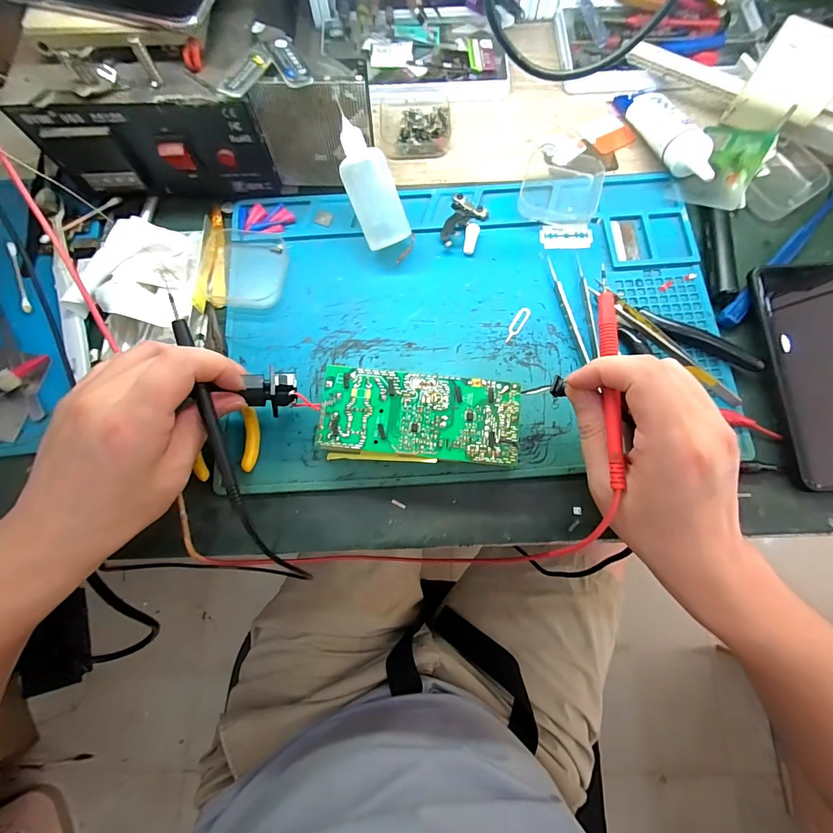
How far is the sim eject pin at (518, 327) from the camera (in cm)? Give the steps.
Edges: (527, 307), (505, 344)
True size ≈ 3.3 cm
Size in the image = sqrt((527 - 505)^2 + (344 - 307)^2) = 43 px
Focal length ≈ 400 px
Depth = focal length * true size / size in the image = 400 * 3.3 / 43 = 30.7 cm
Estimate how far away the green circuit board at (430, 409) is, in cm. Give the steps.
Edges: (320, 409), (519, 427)
True size ≈ 14.0 cm
Size in the image = sqrt((519 - 320)^2 + (427 - 409)^2) = 200 px
Depth = focal length * true size / size in the image = 400 * 14.0 / 200 = 28.0 cm
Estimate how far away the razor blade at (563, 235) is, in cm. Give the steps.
Edges: (539, 237), (592, 237)
True size ≈ 4.4 cm
Size in the image = 592 - 539 = 53 px
Depth = focal length * true size / size in the image = 400 * 4.4 / 53 = 33.2 cm
